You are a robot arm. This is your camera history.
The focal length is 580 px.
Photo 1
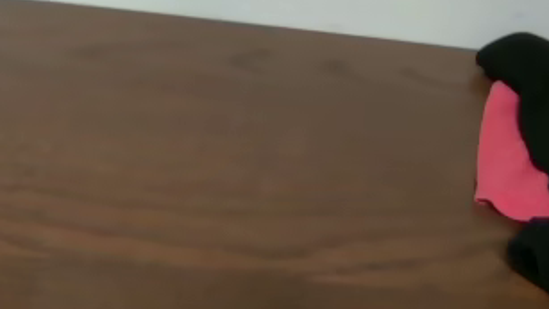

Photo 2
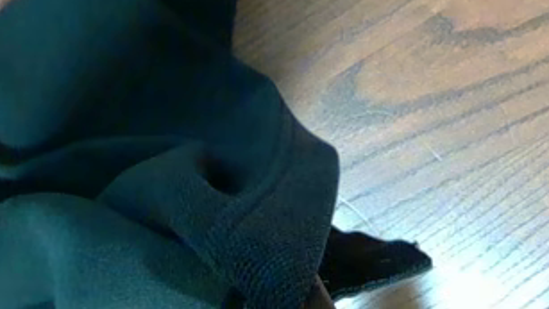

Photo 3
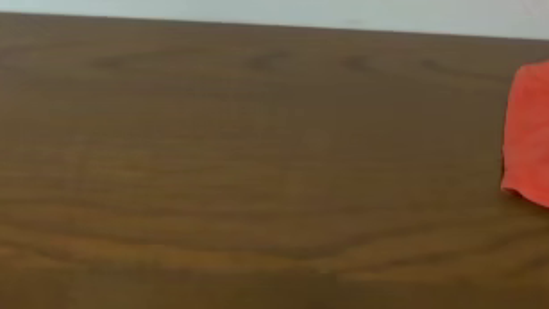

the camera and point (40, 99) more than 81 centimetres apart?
No.
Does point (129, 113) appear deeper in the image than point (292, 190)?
Yes.
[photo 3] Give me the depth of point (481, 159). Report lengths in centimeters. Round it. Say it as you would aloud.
Forty-three centimetres.
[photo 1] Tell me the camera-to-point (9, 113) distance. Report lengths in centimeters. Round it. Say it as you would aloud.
Forty-two centimetres.
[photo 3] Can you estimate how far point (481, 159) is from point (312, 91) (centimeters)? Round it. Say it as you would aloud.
Fifteen centimetres.
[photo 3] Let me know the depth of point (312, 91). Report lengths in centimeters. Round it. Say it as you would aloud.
Fifty centimetres.
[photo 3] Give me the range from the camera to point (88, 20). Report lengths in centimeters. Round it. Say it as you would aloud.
Fifty-nine centimetres.
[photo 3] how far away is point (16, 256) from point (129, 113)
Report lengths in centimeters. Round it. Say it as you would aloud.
Sixteen centimetres.
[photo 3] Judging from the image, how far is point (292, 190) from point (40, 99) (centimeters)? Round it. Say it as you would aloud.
Twenty-two centimetres.
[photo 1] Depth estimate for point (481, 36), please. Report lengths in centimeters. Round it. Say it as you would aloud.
Sixty-one centimetres.
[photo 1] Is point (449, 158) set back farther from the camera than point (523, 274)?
Yes.
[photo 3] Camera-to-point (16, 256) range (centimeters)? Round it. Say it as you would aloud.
Thirty-three centimetres.
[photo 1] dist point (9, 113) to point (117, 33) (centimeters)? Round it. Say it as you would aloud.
Sixteen centimetres.
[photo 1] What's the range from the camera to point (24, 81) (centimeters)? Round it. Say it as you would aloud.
Forty-six centimetres.
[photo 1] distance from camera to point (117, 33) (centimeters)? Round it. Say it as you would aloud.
Fifty-five centimetres.
